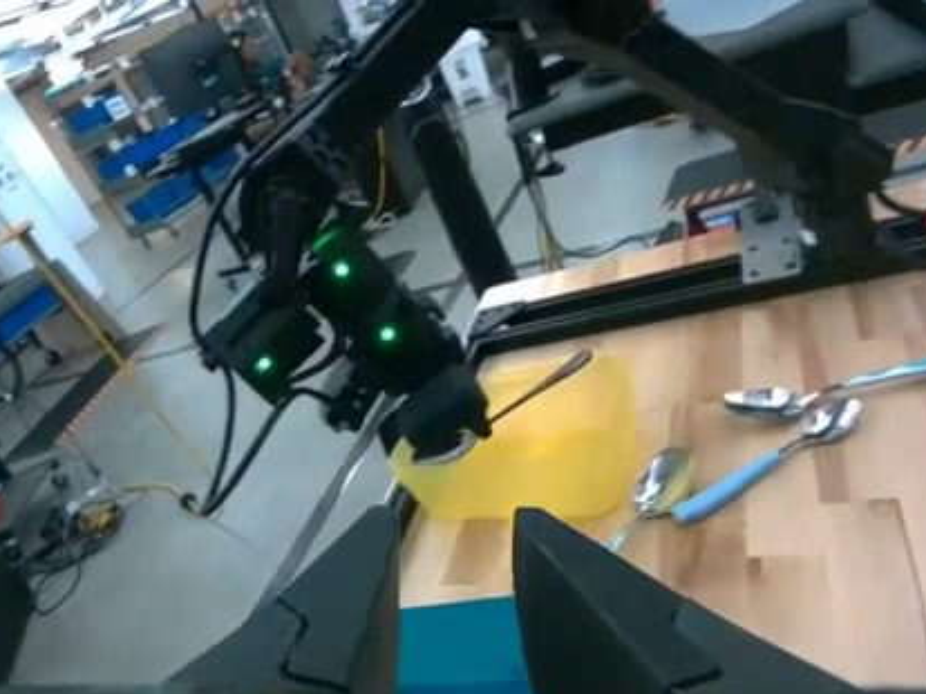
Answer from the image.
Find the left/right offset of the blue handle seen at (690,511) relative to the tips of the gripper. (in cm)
right 19.5 cm
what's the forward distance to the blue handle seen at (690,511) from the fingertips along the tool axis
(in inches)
roughly 13.7 in
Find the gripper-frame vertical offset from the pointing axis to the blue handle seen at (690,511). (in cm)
down 18.1 cm
